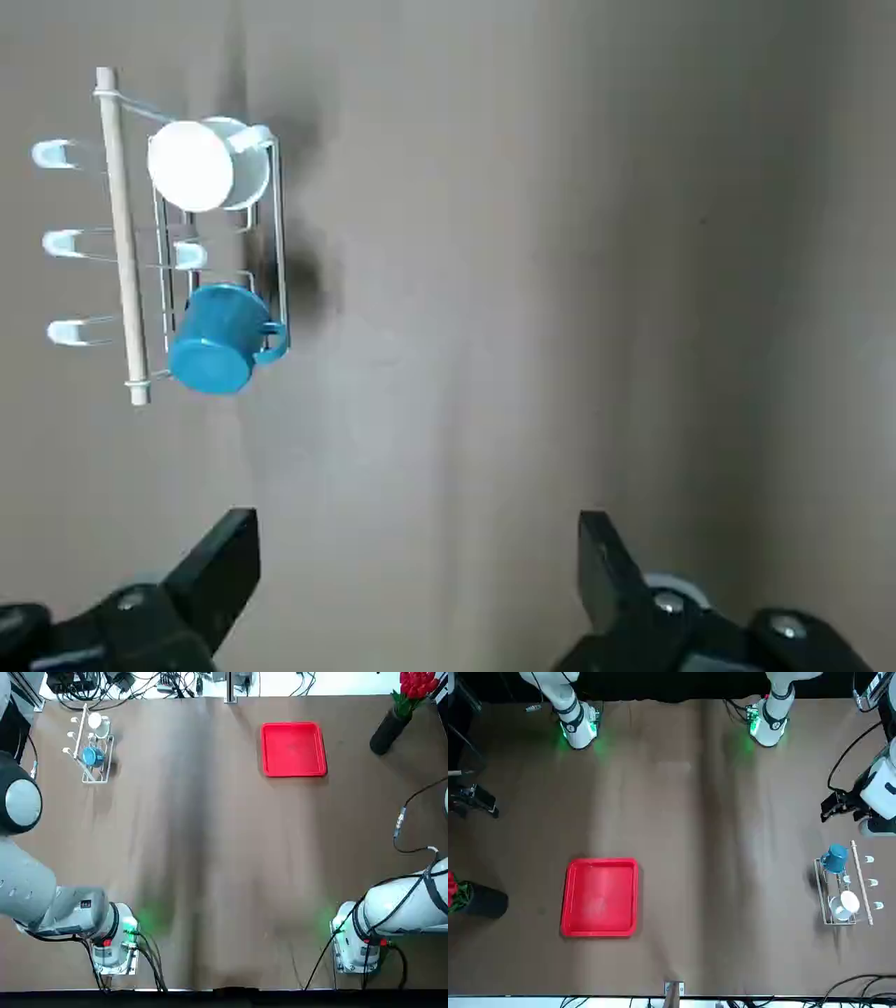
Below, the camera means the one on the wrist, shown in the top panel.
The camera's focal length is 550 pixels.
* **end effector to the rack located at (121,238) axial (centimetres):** 24.7
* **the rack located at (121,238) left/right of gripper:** left
